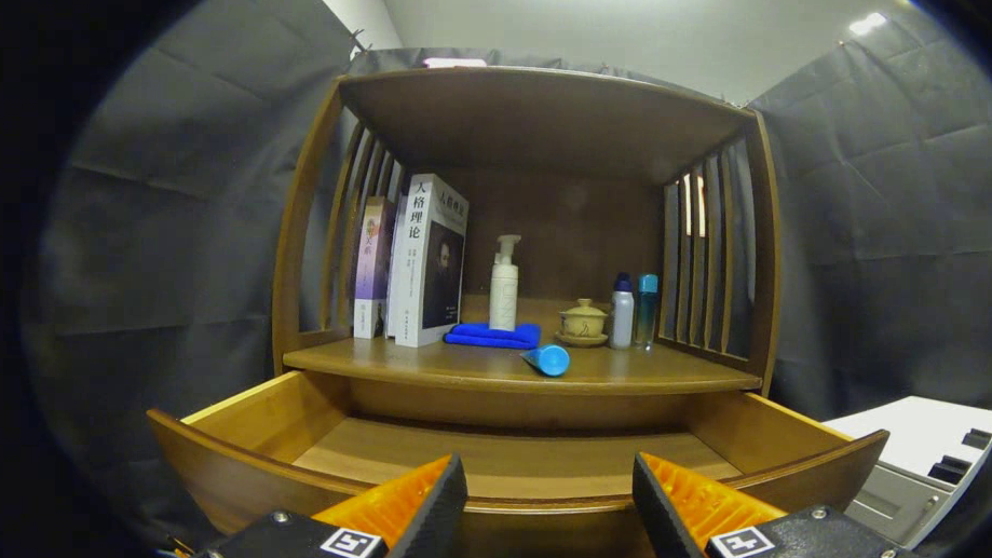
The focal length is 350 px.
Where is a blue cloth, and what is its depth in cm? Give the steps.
Pixel: (469, 334)
Opposite edges: (446, 335), (539, 336)
Span in the image = √((539 − 446)² + (336 − 335)²) = 93 px
True span ≈ 13.9 cm
Depth = focal length × true span ÷ span in the image = 350 × 13.9 ÷ 93 = 52.3 cm
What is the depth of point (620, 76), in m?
1.19
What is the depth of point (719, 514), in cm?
8.7
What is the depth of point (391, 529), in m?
0.08
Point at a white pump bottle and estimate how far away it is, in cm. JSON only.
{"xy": [502, 272], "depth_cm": 56.1}
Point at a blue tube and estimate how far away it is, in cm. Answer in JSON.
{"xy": [551, 358], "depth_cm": 34.7}
